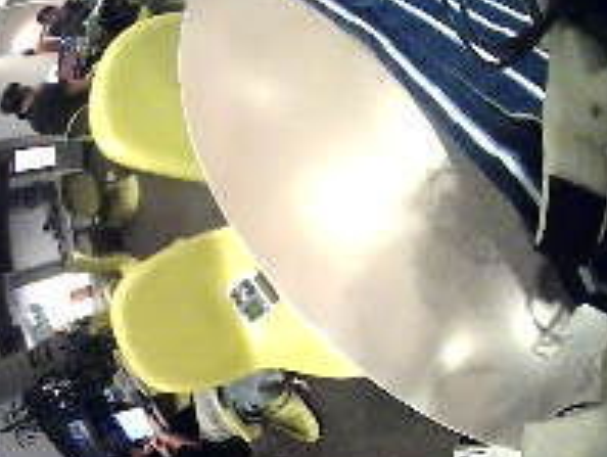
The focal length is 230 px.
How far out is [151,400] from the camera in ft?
2.84

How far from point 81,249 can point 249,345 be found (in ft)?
10.41

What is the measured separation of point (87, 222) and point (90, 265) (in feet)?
5.42

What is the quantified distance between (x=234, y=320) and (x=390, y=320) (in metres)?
0.68

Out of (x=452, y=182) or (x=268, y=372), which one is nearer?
(x=452, y=182)

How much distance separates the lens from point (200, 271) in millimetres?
665

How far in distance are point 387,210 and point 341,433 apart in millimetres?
1554

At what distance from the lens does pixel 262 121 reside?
0.20 meters

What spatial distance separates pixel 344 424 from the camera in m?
1.04

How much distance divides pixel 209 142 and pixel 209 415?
52.98 inches

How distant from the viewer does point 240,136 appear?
0.703ft

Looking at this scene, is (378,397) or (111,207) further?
(111,207)

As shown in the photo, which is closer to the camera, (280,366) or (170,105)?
(170,105)

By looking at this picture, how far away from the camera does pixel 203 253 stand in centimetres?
66.6

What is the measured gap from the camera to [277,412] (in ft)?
3.44

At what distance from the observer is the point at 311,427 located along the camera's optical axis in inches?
41.59

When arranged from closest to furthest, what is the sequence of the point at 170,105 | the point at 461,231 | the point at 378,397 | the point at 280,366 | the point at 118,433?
the point at 461,231
the point at 170,105
the point at 280,366
the point at 378,397
the point at 118,433

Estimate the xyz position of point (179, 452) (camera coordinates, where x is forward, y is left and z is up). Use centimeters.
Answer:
(65.7, 58.2, -103.7)

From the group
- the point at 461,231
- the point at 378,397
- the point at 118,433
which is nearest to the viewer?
the point at 461,231

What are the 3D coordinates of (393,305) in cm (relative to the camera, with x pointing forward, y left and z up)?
(15.3, -6.6, -5.3)

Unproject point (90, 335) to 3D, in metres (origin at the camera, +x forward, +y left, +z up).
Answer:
(1.971, 2.720, -1.252)

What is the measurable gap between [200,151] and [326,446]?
179.0cm

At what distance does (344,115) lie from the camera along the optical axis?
0.524 feet
